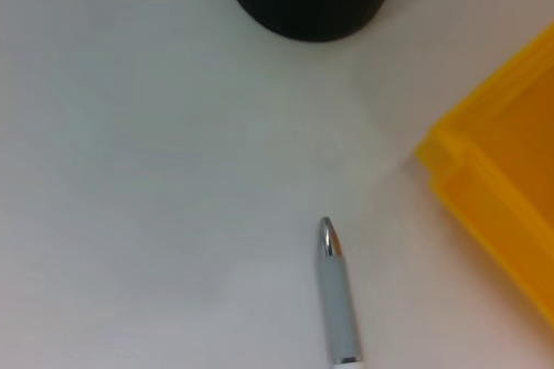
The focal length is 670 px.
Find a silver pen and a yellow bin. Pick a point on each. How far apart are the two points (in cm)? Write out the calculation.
Silver pen: pixel (339, 316), depth: about 26.5 cm
Yellow bin: pixel (511, 159), depth: about 30.7 cm
Offset in the image plane: about 10.2 cm
Depth offset = 30.7 - 26.5 = 4.2 cm
Total distance = sqrt(offset in the image plane^2 + depth offset^2) = sqrt(10.2^2 + 4.2^2) = 11.0 cm
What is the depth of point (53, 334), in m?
0.252
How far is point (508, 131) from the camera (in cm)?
31.1
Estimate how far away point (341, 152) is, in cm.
29.7
